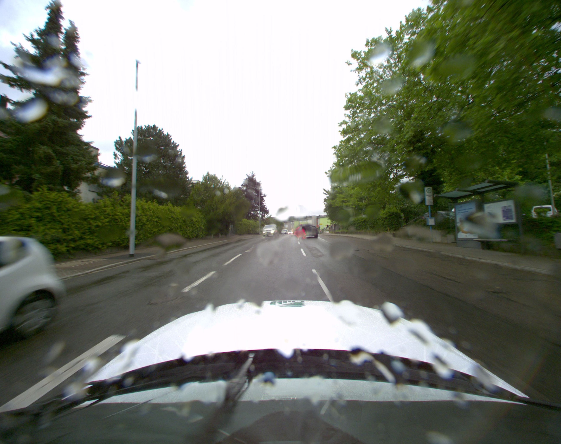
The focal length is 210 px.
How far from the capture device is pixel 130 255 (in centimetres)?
1045

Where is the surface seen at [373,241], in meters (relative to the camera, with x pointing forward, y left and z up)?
(17.23, -7.30, -1.68)

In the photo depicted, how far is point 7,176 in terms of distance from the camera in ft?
31.4

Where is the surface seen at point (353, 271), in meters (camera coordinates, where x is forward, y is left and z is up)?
(6.73, -2.23, -1.60)

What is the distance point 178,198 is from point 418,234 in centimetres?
2342

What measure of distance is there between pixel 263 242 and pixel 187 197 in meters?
13.4

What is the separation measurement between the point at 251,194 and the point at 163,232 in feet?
123

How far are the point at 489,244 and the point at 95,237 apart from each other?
63.2 feet

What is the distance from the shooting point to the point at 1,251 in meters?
2.65

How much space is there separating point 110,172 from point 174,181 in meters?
5.70

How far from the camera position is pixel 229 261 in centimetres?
865

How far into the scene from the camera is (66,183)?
35.1 ft

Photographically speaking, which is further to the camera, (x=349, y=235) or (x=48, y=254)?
(x=349, y=235)

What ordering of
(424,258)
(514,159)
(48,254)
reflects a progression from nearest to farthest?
(48,254), (424,258), (514,159)

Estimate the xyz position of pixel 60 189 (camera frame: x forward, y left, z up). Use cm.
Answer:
(983, 1047, 143)

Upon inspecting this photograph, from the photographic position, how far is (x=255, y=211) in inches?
2043

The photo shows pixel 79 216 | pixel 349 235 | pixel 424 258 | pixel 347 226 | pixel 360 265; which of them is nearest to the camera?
pixel 360 265

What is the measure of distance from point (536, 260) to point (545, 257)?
0.81 meters

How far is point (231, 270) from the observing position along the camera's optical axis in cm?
695

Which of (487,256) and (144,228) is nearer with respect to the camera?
(487,256)

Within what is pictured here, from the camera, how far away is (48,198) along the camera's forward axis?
875cm

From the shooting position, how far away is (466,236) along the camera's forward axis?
1062cm

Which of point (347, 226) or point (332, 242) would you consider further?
point (347, 226)
